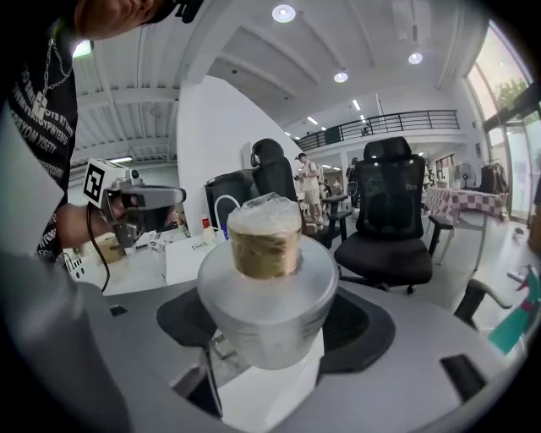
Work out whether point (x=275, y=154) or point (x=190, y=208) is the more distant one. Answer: point (x=190, y=208)
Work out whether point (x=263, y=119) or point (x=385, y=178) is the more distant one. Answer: point (x=263, y=119)
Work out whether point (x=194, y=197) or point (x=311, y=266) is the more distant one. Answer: point (x=194, y=197)
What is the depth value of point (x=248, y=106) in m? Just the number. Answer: 2.41
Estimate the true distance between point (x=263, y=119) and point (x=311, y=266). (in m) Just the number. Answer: 3.61
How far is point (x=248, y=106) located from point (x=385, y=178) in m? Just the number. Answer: 3.12
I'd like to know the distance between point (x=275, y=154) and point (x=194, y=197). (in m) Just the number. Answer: 1.03
